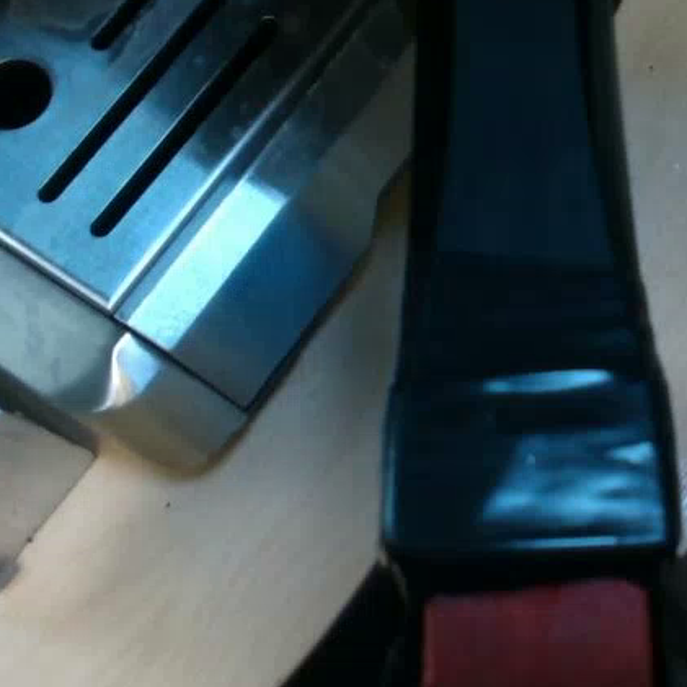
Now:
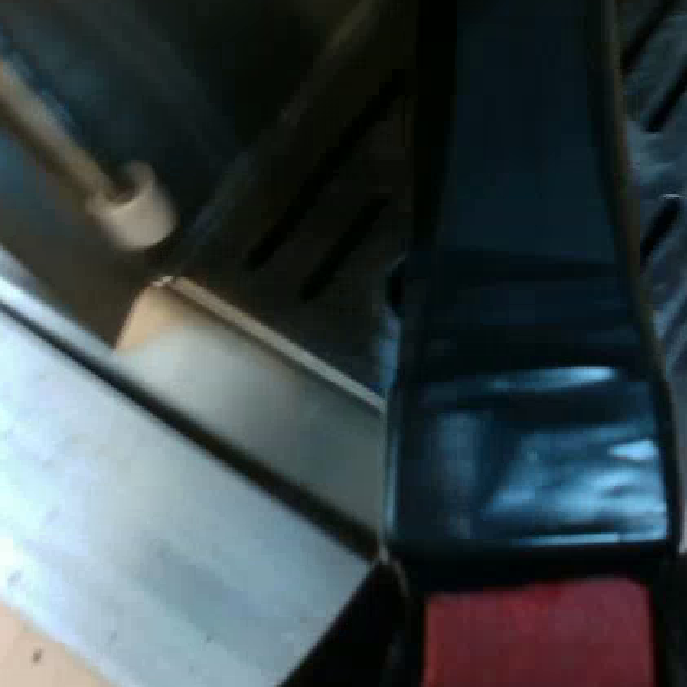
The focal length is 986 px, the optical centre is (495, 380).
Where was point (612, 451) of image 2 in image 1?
moved
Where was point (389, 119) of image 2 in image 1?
out of view
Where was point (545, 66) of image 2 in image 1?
moved
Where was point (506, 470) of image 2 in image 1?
moved
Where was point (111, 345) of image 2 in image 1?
out of view
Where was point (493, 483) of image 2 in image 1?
moved
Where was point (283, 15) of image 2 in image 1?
out of view
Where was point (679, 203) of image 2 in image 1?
[278, 25]
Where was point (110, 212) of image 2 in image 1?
out of view
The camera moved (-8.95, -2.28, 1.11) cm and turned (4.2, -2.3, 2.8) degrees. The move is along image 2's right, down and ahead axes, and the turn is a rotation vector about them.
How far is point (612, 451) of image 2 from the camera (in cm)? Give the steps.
In image 1: it moved, so can't triangulate
Estimated depth ≈ 8.7 cm
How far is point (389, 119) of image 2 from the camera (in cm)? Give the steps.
In image 1: out of view, so can't triangulate
Estimated depth ≈ 24.9 cm
